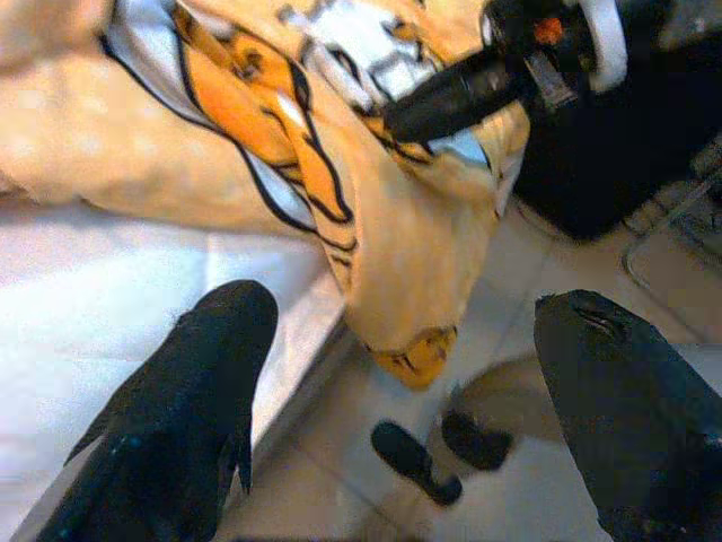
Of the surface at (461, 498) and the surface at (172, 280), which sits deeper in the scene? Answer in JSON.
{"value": "surface at (461, 498)"}
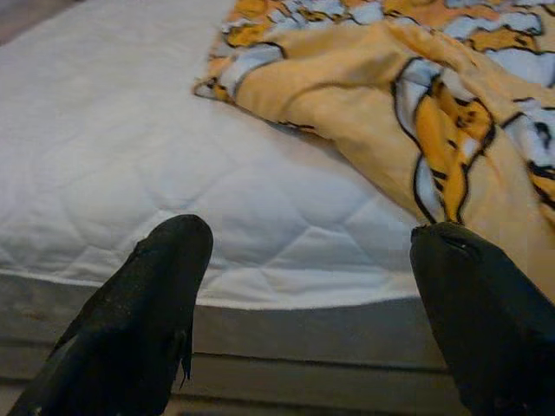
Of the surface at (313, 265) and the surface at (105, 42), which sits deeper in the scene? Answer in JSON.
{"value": "surface at (105, 42)"}
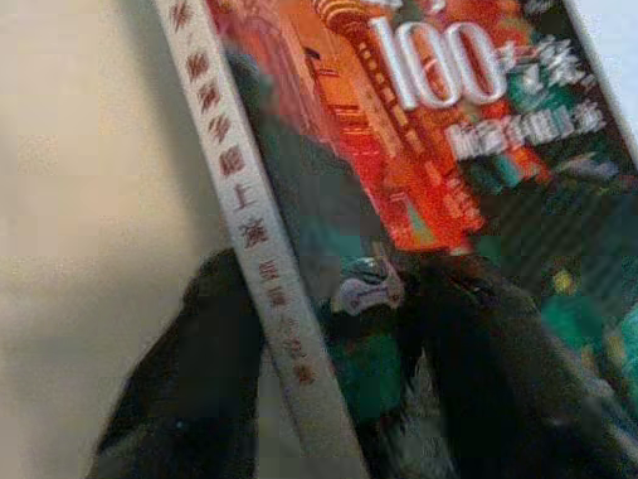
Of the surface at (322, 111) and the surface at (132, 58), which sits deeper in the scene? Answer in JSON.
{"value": "surface at (132, 58)"}
